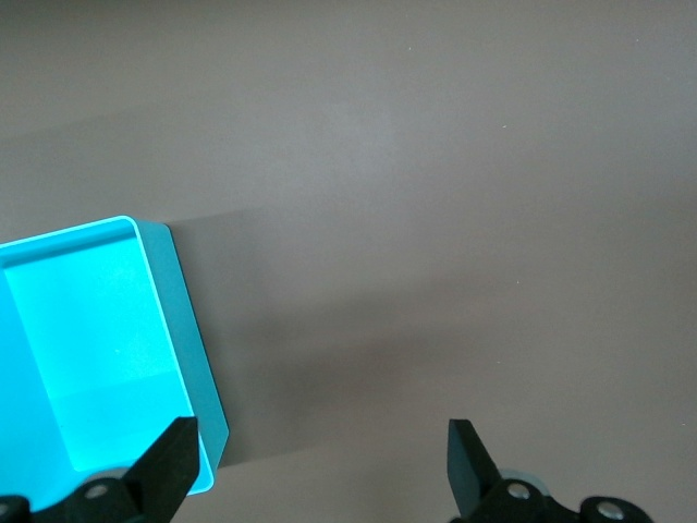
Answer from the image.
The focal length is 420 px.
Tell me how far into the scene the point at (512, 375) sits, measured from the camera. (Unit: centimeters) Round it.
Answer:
Estimated at 57cm.
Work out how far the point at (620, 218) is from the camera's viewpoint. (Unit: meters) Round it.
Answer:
About 0.54m from the camera.
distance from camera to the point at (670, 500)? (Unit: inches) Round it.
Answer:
Roughly 23in.
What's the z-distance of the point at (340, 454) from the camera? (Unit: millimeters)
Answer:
578mm or so.
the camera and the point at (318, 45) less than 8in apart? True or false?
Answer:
False.
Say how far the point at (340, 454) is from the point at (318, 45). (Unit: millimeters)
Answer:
About 532mm apart.
